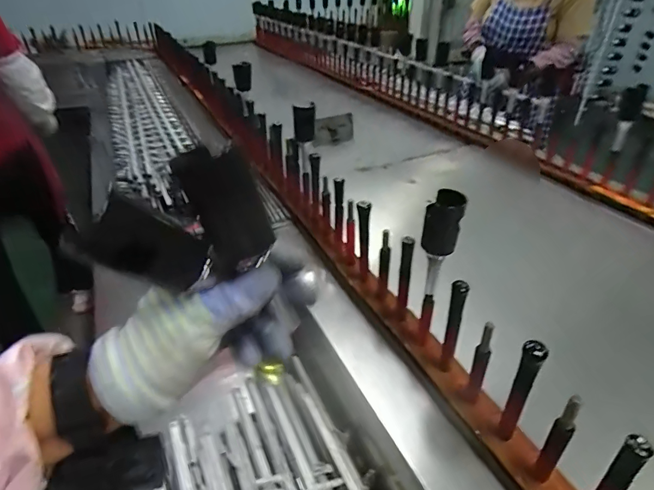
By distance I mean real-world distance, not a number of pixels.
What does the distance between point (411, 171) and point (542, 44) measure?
43.45 inches

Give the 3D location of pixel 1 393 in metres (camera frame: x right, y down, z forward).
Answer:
(-0.185, 0.085, 0.241)

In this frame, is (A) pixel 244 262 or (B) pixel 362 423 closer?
(A) pixel 244 262

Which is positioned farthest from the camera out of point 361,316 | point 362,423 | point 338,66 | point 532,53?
point 338,66

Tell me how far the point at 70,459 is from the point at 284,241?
698 mm

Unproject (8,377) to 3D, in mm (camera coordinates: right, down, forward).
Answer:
(-183, 76, 244)

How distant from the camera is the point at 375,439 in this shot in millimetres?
596

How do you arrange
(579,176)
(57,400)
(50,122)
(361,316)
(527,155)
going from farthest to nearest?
1. (50,122)
2. (527,155)
3. (579,176)
4. (361,316)
5. (57,400)

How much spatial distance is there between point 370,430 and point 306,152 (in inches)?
19.79

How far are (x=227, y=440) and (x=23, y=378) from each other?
470mm

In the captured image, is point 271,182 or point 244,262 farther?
point 271,182

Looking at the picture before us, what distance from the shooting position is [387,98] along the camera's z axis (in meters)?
1.699

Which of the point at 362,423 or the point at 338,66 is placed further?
the point at 338,66

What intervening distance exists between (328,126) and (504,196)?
57.4cm

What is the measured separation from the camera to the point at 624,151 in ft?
3.030

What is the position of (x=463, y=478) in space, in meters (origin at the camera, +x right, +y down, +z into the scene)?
(0.200, 0.343, 0.622)

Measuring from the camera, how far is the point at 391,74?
174.2 cm

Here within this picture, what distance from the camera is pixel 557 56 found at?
68.72 inches

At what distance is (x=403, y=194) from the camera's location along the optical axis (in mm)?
1136

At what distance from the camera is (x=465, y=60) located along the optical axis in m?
1.934

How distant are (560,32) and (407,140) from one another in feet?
2.872

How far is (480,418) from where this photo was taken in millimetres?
486

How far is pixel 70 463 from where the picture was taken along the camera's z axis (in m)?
0.267
